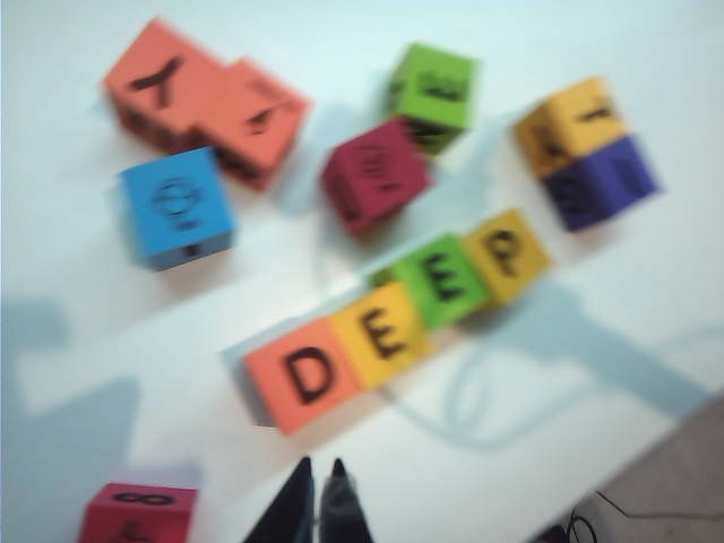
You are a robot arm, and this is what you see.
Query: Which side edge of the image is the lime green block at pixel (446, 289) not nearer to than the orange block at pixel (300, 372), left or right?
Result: left
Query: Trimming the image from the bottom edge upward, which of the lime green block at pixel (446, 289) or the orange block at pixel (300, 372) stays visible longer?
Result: the lime green block
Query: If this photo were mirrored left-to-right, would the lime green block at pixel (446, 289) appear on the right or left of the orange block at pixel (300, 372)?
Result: left
